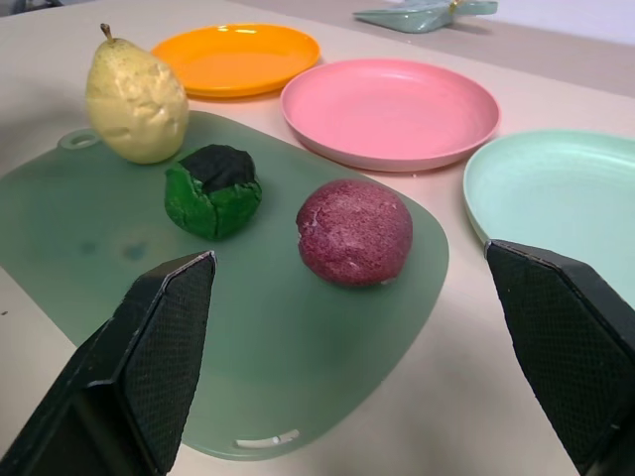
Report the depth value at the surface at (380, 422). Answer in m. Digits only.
0.172
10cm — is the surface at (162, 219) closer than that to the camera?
no
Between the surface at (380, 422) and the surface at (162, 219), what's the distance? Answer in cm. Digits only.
18.7
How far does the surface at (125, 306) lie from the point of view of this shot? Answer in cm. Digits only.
6.7
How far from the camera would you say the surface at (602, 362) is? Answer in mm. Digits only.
63
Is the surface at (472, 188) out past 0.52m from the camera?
no
